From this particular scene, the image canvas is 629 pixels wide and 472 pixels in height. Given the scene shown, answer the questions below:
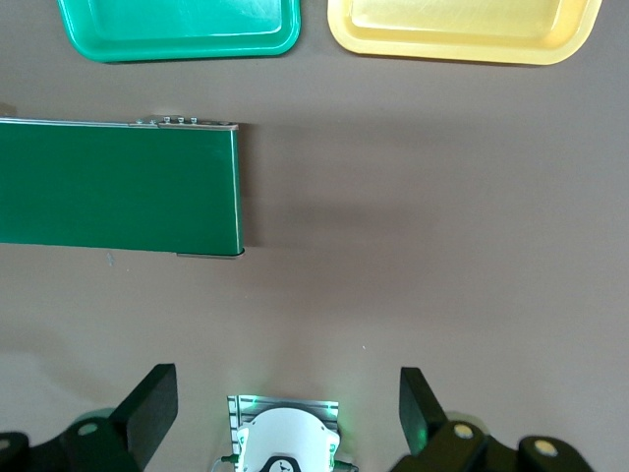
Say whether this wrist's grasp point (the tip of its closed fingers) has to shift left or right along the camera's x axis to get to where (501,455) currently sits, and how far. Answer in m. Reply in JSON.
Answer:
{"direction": "right", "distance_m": 0.061}

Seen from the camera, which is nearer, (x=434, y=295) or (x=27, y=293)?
(x=434, y=295)

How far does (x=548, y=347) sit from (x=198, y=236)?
0.551 metres

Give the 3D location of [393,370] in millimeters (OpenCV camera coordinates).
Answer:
(127, 219, 628)

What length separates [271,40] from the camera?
40.8 cm

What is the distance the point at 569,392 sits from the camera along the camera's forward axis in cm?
63.0

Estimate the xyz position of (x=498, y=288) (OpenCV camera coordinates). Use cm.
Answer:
(26.2, 7.3, 54.7)

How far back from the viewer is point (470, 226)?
19.96 inches

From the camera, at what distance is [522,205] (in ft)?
1.605

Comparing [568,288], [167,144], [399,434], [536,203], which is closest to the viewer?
[167,144]

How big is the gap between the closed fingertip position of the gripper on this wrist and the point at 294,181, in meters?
0.355

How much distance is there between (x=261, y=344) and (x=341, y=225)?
0.815ft

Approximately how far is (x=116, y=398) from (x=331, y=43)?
2.303 feet

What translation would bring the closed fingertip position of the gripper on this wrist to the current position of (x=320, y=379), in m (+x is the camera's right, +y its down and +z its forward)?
(0.017, 0.181, 0.483)

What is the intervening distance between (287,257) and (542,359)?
1.436 ft

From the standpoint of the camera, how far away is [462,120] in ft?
1.468

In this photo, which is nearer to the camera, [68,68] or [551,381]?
[68,68]

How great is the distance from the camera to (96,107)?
1.523 feet

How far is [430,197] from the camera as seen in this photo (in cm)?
49.2

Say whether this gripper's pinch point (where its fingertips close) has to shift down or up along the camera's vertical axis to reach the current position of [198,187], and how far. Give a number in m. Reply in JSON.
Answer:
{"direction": "up", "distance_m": 0.117}

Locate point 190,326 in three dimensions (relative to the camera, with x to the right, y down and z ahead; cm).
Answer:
(-20.4, 14.4, 61.1)

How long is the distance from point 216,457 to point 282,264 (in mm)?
484

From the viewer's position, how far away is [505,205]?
0.491m

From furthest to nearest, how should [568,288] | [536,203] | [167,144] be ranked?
[568,288] > [536,203] > [167,144]

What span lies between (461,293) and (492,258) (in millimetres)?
69

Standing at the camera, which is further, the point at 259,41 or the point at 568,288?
the point at 568,288

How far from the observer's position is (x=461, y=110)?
0.443 m
